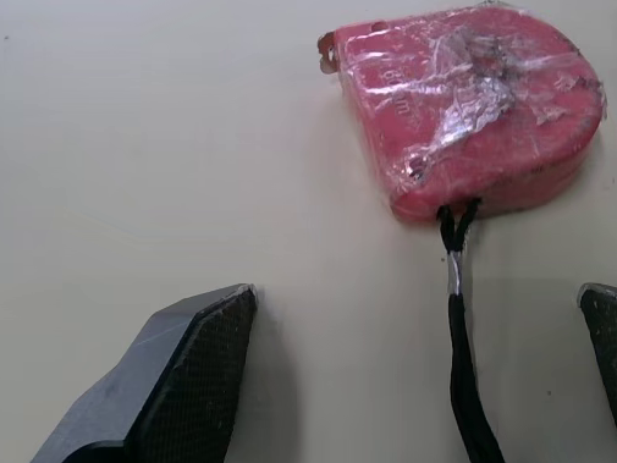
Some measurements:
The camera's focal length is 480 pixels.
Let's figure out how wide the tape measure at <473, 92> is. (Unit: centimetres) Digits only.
5.6
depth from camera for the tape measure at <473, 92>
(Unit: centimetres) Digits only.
10.6
